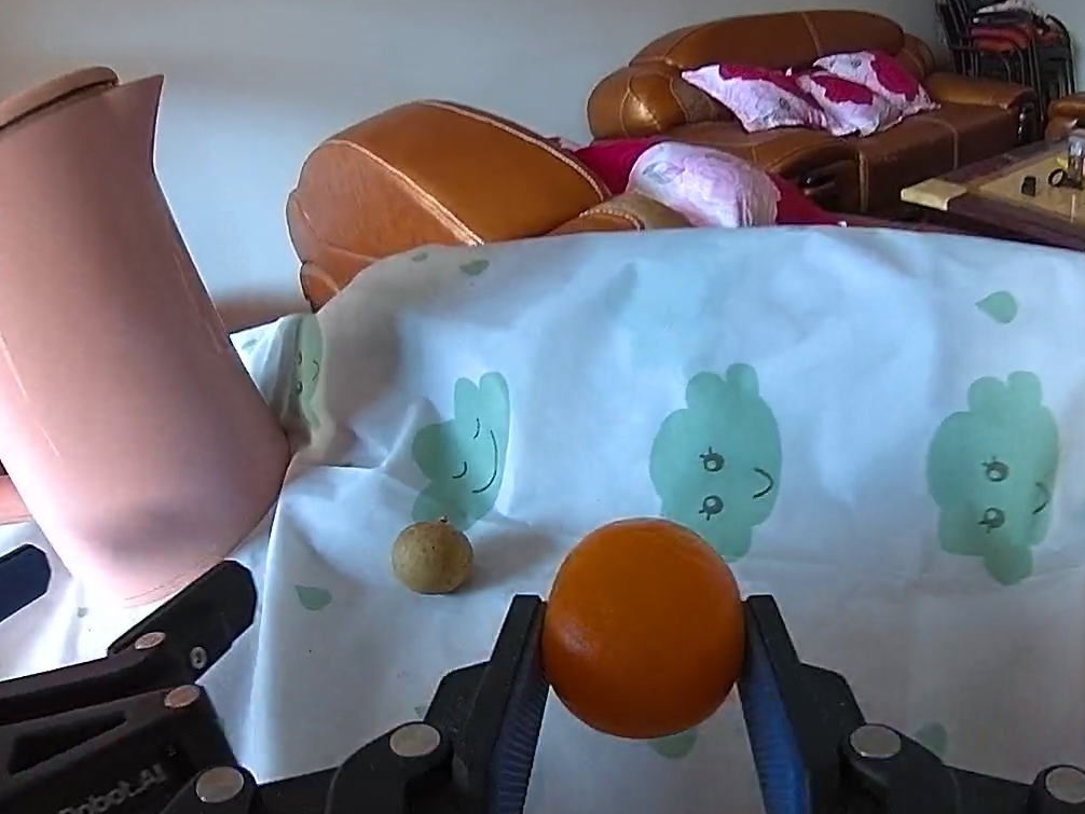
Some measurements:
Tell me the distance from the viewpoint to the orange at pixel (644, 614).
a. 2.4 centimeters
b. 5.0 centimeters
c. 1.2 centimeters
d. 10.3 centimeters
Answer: d
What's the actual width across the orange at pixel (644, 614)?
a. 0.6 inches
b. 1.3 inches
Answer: b
